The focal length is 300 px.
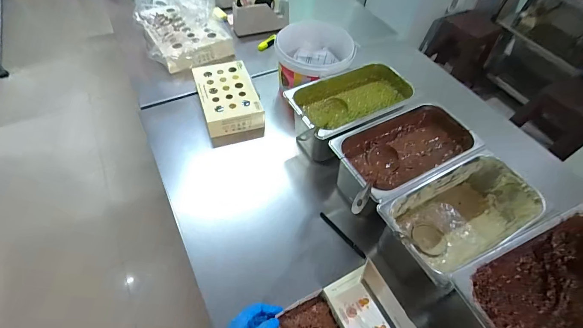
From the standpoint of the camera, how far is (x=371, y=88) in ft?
2.732

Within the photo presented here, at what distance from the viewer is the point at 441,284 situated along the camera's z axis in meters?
0.491

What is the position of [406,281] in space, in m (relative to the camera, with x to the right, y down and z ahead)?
(0.239, 0.244, 0.630)

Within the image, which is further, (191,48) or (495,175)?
(191,48)

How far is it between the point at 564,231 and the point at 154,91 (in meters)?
1.043

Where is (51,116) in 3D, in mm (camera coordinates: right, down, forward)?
(-1534, -302, 1929)

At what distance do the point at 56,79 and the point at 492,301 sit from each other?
7.864 feet

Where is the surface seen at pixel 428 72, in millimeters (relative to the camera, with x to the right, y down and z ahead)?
(519, -349, 1144)

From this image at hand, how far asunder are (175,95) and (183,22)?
0.251 meters

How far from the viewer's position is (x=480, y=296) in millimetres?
540

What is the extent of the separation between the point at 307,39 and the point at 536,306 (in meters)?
0.843

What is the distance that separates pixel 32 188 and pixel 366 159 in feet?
7.389

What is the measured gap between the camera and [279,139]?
87.2cm

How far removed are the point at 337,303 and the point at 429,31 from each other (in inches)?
92.42

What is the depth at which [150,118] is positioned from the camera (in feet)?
2.830

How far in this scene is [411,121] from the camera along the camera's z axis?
759 millimetres

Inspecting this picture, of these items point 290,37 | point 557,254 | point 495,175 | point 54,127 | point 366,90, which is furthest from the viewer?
point 54,127

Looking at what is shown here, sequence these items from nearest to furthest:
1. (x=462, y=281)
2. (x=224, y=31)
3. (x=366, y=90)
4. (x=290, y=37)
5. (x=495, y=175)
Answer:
1. (x=462, y=281)
2. (x=495, y=175)
3. (x=366, y=90)
4. (x=290, y=37)
5. (x=224, y=31)

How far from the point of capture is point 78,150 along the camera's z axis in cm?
202.4

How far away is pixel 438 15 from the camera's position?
2196 millimetres

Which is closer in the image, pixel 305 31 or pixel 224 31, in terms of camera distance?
pixel 305 31

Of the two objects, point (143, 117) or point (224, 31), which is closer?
point (143, 117)

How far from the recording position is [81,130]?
2.007 metres
